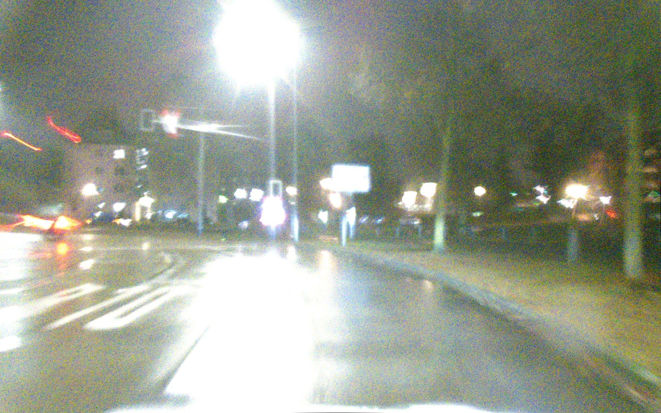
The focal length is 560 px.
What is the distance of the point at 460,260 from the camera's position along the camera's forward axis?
58.1 ft

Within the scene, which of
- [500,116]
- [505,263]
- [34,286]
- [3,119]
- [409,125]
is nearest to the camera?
[34,286]

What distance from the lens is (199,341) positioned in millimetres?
6626

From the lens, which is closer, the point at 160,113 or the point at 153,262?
the point at 153,262

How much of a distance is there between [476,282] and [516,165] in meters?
7.53

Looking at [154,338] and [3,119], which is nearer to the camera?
[154,338]

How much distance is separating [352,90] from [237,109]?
29.7m

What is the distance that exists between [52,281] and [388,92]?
12.3 meters

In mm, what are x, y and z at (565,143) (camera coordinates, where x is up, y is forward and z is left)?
(1231, 12085, -4996)

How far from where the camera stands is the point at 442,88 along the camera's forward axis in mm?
18224

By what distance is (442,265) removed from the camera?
1563cm

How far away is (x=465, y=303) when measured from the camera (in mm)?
9868

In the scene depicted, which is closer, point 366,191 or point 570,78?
point 570,78

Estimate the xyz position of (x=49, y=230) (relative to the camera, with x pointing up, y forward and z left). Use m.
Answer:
(-1.30, 27.96, 14.41)

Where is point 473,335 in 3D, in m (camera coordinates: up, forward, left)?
(-1.59, 7.05, -1.75)

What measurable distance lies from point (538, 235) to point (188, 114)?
765 inches

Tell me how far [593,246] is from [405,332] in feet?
54.1

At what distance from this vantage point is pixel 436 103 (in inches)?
799

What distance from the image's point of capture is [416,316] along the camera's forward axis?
27.0 feet

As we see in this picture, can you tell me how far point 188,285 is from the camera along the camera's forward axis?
11.7m

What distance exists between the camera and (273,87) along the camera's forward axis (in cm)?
3119

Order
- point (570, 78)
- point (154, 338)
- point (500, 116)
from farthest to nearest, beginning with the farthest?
point (500, 116)
point (570, 78)
point (154, 338)

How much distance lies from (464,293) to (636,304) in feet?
10.2
